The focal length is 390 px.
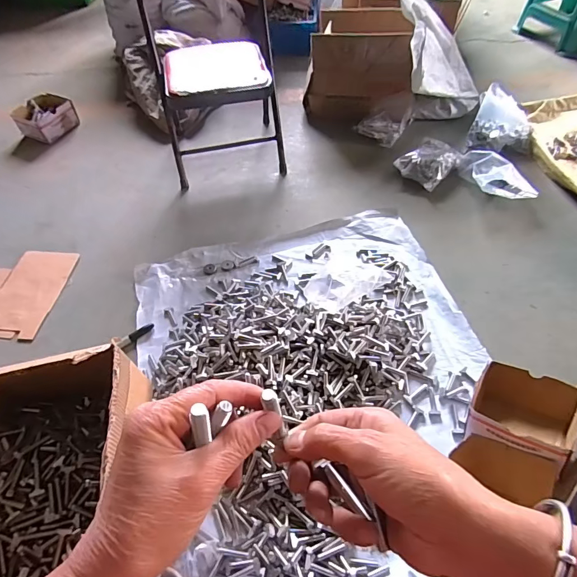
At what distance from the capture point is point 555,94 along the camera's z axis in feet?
4.360

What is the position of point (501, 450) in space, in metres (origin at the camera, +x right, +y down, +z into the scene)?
(0.338, 0.257, 0.624)

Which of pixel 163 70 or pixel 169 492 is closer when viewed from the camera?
pixel 169 492

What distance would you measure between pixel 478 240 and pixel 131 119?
4.199 ft

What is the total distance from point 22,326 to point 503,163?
51.10 inches

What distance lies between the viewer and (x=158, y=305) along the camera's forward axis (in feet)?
3.081

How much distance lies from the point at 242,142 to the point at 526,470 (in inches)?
46.75

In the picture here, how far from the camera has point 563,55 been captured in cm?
158.9

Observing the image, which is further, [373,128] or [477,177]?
[373,128]

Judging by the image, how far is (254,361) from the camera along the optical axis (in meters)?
0.749

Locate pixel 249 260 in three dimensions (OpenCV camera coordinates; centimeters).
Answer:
(-9.9, -7.0, 100.2)

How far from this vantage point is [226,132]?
4.584ft

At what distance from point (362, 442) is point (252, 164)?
3.826ft

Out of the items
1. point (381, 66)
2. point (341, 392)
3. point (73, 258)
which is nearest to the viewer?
point (341, 392)

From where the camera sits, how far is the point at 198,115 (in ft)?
4.582

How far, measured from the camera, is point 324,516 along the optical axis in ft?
0.751

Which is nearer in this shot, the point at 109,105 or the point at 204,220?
the point at 204,220

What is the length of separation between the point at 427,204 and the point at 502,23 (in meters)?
1.311

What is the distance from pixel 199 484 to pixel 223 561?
529 millimetres

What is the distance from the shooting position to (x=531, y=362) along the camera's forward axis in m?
0.823

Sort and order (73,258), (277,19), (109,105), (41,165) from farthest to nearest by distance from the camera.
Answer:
(277,19) → (109,105) → (41,165) → (73,258)

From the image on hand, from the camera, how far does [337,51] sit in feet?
4.127

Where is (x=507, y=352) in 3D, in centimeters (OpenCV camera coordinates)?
(47.1, 13.7, 84.6)
